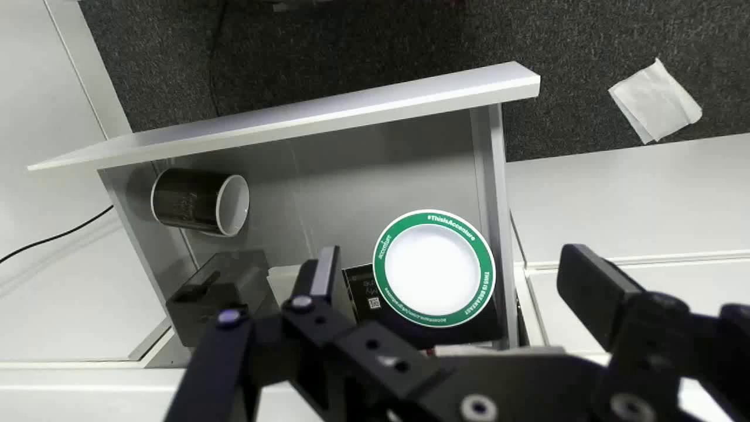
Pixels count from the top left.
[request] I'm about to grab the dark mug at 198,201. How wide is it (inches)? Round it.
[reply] roughly 3 in
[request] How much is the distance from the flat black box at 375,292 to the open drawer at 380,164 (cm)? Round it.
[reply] roughly 20 cm
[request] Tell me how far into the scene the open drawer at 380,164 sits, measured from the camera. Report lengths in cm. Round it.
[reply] roughly 55 cm
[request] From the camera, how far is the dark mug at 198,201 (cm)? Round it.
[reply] roughly 53 cm
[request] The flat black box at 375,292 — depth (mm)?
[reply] roughly 618 mm
